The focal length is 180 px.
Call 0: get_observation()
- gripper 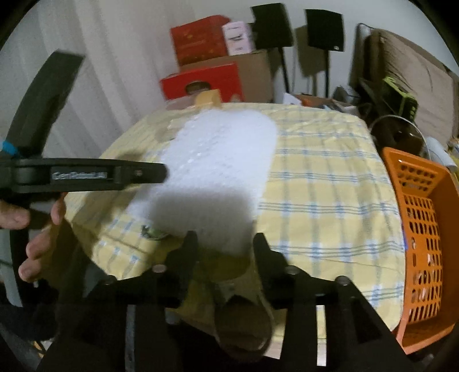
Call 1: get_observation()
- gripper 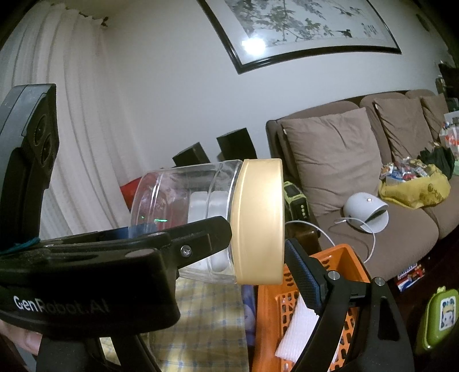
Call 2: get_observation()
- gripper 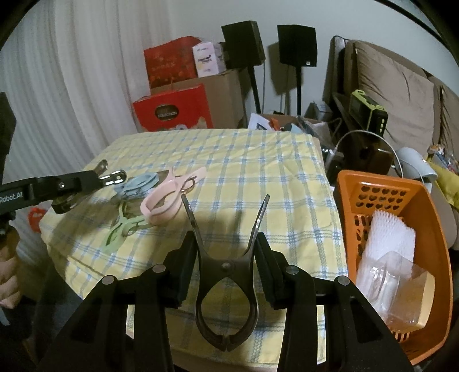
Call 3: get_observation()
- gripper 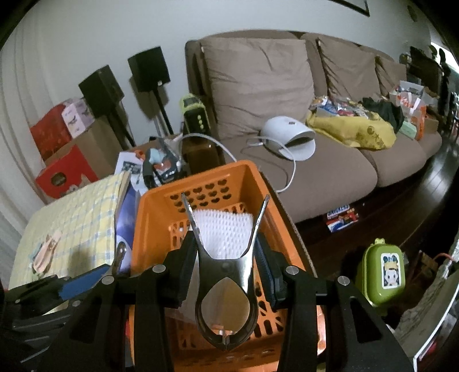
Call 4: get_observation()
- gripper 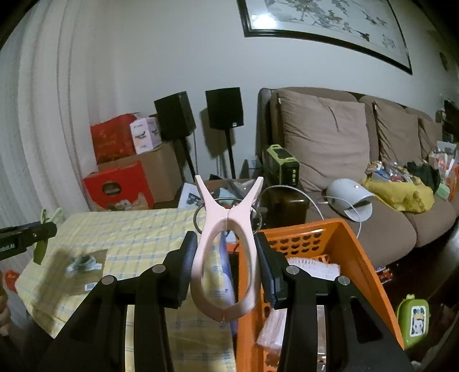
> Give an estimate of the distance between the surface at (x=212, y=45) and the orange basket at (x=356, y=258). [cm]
122.2 cm.
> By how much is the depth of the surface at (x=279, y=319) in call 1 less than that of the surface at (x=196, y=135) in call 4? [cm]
77.8 cm.
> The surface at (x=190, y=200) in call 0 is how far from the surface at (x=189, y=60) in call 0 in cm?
73.7 cm.
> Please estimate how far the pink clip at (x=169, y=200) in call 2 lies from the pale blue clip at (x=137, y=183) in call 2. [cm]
9.0 cm.
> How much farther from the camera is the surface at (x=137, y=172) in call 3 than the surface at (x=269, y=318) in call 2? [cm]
57.8 cm.
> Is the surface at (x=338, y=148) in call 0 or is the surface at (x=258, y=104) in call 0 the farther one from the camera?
The surface at (x=258, y=104) in call 0.
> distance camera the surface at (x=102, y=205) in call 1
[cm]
75.4 cm.
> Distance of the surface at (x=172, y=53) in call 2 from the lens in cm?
56.0 cm.
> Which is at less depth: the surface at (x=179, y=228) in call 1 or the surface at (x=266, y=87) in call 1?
The surface at (x=179, y=228) in call 1.
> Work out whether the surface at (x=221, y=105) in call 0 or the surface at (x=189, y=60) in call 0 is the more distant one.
The surface at (x=189, y=60) in call 0.
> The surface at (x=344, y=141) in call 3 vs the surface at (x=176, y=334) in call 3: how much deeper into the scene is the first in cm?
38.1 cm.
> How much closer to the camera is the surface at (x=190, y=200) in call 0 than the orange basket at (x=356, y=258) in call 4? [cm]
8.8 cm.
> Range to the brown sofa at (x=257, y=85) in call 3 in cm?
67.1 cm.
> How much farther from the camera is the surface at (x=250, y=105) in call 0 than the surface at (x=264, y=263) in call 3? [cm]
25.7 cm.
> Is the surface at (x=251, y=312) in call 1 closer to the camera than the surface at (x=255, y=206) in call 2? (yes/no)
No.
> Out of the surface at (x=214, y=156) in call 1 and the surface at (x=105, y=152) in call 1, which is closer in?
The surface at (x=105, y=152) in call 1.
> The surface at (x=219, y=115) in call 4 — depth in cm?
87.6 cm.
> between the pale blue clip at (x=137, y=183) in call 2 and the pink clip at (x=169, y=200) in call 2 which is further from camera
The pale blue clip.
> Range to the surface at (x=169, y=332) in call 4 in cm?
15.6 cm.
